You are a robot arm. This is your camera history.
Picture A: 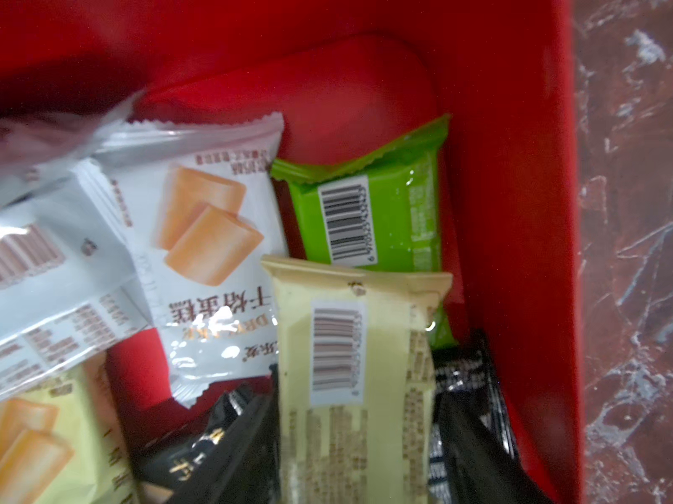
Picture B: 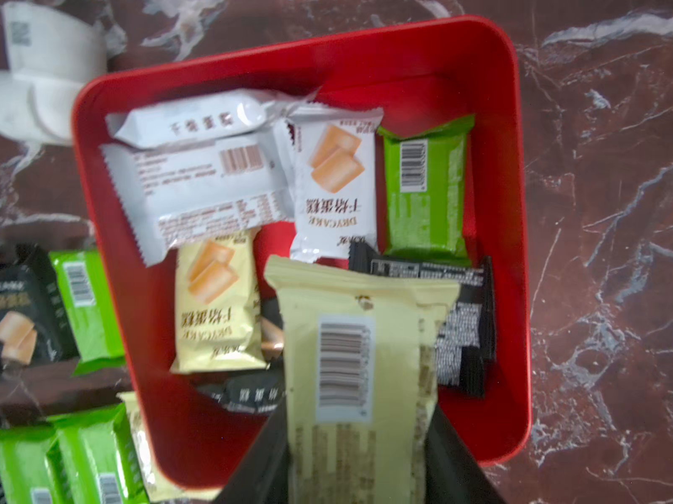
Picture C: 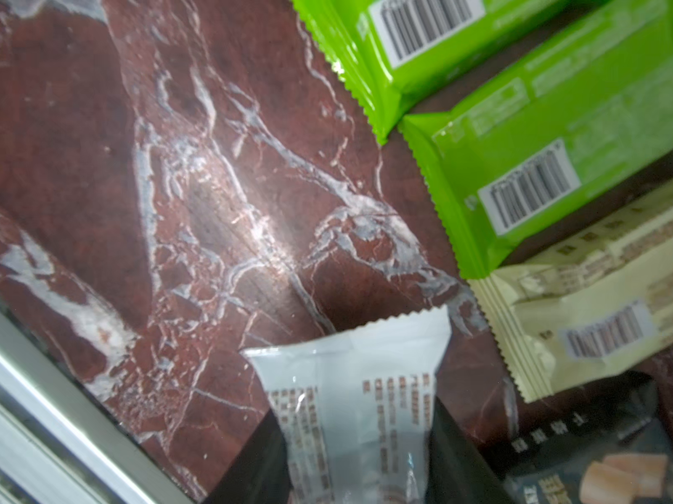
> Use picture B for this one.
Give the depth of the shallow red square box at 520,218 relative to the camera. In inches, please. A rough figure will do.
~5 inches
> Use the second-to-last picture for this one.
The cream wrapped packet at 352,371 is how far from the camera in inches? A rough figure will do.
~3 inches
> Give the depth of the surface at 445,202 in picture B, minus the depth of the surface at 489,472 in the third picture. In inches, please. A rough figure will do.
4 inches
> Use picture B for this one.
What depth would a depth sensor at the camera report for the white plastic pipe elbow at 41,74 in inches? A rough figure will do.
~6 inches
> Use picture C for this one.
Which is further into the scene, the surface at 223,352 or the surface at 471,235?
the surface at 223,352
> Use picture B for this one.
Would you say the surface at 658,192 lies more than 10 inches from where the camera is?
no
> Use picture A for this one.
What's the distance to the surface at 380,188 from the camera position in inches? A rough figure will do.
~3 inches
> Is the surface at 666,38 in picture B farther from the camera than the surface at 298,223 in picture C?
yes
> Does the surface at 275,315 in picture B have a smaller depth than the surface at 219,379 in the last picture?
no
